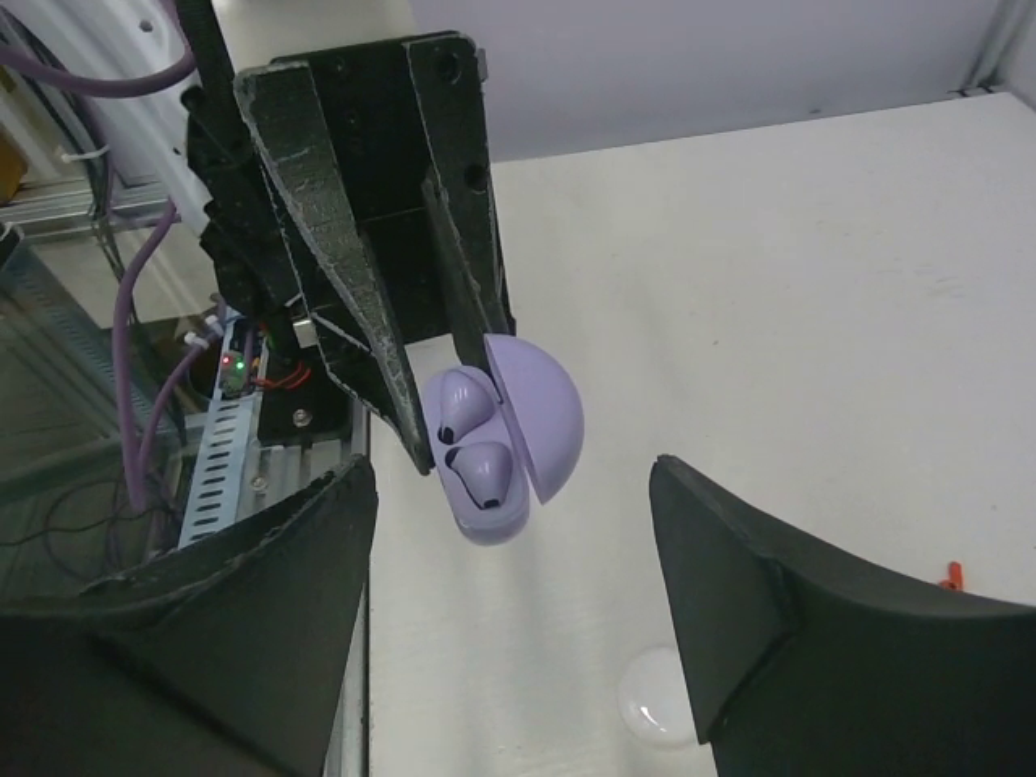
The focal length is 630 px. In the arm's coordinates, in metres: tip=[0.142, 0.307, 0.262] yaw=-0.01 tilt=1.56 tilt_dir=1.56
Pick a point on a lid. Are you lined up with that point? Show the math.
Lid: at (534, 384)
Going straight down, the gripper lands at: (515, 473)
Error right in the image ≈ 0.006 m
Error up in the image ≈ 0.017 m
Image right, in the arm's axes = (cos(yaw), sin(yaw)) = (cos(-0.01), sin(-0.01)) = (1.000, -0.010)
Image up, in the arm's axes = (-sin(yaw), cos(yaw)) = (0.010, 1.000)
Move = error right * image right + error up * image up = 0.006 * (1.000, -0.010) + 0.017 * (0.010, 1.000) = (0.006, 0.017) m
Target = tip + move = (0.142, 0.307) + (0.006, 0.017) = (0.148, 0.324) m
Length of the move = sqrt(0.006^2 + 0.017^2) = 0.018 m
Lined up (within 0.02 m)? 0.018 < 0.02, so yes
